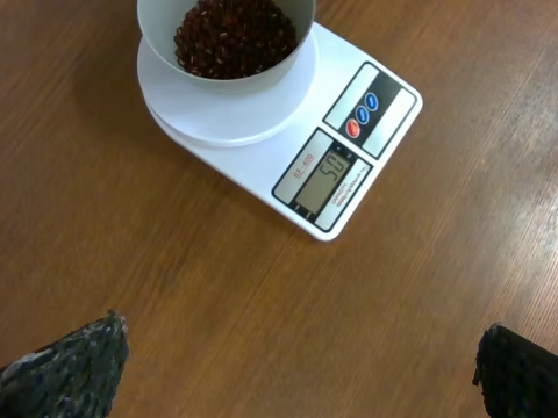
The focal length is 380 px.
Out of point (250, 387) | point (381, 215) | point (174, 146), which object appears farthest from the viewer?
point (174, 146)

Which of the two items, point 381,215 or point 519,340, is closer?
point 519,340

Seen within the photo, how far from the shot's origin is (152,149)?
33.1cm

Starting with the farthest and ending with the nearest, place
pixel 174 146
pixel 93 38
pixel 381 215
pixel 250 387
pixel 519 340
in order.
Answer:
pixel 93 38, pixel 174 146, pixel 381 215, pixel 250 387, pixel 519 340

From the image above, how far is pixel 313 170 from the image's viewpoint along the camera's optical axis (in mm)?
299

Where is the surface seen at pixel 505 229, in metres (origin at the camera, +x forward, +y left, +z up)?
(0.302, -0.190, -0.017)

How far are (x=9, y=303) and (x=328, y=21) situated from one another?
0.36 meters

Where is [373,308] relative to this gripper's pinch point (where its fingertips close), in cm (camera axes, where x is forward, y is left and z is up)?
(19.9, -6.9, -4.5)

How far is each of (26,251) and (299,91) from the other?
254 mm

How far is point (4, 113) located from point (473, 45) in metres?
0.42

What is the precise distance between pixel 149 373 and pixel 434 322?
224mm

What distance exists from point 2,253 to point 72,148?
0.330 feet

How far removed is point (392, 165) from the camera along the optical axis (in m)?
0.32

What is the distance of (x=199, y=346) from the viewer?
0.29 metres

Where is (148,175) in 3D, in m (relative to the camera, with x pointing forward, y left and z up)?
(0.326, 0.109, 0.028)

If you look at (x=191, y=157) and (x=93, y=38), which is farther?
(x=93, y=38)

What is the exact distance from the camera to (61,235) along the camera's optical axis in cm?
31.9

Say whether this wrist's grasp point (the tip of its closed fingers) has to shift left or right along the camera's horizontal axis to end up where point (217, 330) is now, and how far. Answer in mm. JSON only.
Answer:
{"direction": "left", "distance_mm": 53}

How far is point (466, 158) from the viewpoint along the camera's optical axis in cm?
31.6

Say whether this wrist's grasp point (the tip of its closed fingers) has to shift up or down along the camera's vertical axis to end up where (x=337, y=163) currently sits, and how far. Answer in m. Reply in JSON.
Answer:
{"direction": "up", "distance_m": 0.071}

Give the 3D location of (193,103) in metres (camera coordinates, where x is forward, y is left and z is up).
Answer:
(0.291, 0.064, 0.079)

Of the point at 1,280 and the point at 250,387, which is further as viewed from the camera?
the point at 1,280

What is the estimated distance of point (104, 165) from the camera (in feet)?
1.08

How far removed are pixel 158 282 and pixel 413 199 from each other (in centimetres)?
21.9

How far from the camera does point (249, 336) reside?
11.61 inches

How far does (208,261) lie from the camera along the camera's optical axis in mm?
308

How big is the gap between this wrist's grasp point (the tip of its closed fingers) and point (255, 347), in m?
0.21
